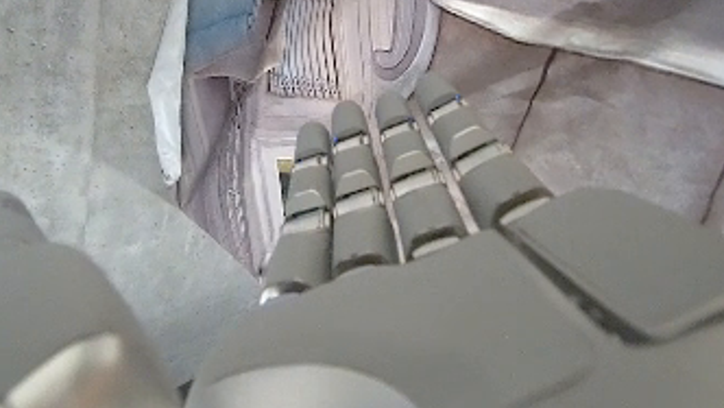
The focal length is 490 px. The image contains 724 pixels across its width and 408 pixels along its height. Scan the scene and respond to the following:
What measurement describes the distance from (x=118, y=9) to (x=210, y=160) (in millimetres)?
316

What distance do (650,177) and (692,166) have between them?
3.3 centimetres

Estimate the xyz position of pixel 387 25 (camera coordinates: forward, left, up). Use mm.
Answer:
(633, -30, 217)

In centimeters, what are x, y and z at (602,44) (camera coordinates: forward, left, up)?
(48.7, -23.0, 14.3)

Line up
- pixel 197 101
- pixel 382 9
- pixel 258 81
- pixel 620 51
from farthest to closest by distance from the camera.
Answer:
pixel 197 101 > pixel 258 81 > pixel 382 9 > pixel 620 51

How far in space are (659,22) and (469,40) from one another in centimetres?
19.9

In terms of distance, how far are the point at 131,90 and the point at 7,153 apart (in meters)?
0.249

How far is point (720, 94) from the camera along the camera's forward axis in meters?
0.449

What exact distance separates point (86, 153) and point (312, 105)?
0.526 m

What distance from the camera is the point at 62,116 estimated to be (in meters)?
0.874

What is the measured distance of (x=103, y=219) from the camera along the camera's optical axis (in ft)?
3.456

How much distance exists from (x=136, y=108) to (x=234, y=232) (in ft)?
1.060

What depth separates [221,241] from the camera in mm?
1017

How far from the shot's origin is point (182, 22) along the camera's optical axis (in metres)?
0.883

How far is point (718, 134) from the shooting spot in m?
0.458

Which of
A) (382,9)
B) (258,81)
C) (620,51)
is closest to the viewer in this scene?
(620,51)

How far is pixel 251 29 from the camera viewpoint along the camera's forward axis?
0.855 m

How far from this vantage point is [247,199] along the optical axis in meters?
0.897

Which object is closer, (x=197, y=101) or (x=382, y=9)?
(x=382, y=9)

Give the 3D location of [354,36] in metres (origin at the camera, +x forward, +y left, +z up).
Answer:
(0.660, 0.013, 0.214)

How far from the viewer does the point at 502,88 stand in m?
0.557

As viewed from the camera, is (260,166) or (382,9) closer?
(382,9)

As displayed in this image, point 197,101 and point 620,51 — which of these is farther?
point 197,101
